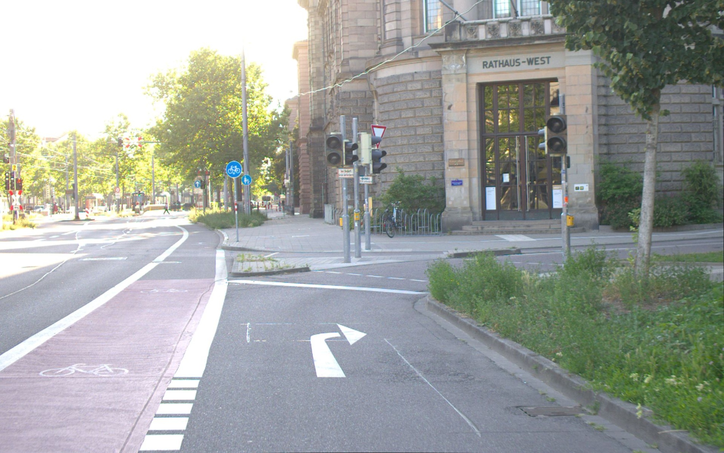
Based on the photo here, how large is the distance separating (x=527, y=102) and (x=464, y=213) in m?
11.4

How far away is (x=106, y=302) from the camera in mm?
20142

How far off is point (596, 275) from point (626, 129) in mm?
31157

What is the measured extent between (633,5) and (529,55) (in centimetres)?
3101

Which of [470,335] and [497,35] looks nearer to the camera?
[470,335]

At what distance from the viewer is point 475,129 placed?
4729cm

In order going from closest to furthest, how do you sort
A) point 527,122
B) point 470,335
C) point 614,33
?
1. point 470,335
2. point 614,33
3. point 527,122

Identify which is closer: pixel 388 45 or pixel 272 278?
pixel 272 278

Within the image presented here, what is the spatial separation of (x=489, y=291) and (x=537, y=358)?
4346 millimetres

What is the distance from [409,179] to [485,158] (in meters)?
2.87

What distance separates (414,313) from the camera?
18.6 meters

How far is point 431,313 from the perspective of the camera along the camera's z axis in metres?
18.5

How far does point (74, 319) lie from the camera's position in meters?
17.4

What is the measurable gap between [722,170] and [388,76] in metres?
14.0

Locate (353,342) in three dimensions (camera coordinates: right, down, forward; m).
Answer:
(-0.07, 1.36, 14.72)

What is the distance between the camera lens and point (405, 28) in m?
50.8

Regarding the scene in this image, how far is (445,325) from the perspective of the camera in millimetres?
16545

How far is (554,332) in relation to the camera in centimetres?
1252

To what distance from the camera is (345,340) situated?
14869mm

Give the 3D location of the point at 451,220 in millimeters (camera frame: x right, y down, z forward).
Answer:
(3467, -62, 48621)

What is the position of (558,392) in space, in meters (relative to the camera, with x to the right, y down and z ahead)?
(1.68, 1.43, 10.93)

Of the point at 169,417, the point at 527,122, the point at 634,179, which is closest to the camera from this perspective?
the point at 169,417

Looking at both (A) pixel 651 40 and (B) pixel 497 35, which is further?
(B) pixel 497 35
